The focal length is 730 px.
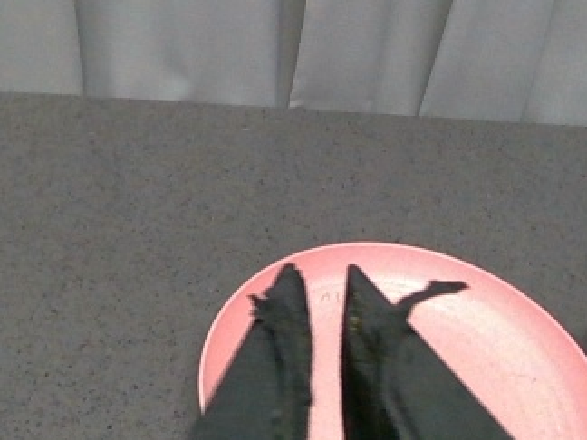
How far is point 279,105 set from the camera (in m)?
0.709

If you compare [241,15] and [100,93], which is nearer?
[241,15]

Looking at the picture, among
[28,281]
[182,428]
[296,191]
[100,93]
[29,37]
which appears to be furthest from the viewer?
[100,93]

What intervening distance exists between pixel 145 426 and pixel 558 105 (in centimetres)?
51.4

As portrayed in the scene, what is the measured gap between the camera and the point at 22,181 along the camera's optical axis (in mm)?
576

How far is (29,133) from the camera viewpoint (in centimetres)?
63.0

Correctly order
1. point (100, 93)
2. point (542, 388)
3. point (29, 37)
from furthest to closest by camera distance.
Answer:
point (100, 93) → point (29, 37) → point (542, 388)

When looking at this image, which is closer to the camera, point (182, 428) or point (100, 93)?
point (182, 428)

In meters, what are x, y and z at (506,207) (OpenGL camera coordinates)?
(0.176, 0.012, -0.615)

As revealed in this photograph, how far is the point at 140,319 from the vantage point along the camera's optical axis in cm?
47.3

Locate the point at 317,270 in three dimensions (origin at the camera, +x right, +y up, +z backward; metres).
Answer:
(0.016, -0.033, -0.491)

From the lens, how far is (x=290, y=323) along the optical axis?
86 mm

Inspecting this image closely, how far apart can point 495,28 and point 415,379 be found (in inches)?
24.70

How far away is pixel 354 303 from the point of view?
0.099 metres

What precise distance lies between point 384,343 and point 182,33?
2.025 feet

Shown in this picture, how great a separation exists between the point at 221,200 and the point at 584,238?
0.290 metres

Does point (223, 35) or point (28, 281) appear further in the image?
point (223, 35)

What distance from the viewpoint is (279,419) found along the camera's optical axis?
72mm

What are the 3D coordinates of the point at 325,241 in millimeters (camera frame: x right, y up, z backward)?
(23, -16, -553)

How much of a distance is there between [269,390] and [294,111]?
0.640 meters

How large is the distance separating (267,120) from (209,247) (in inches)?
7.51

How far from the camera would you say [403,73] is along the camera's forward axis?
0.692 meters

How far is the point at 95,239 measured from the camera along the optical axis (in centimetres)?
52.9
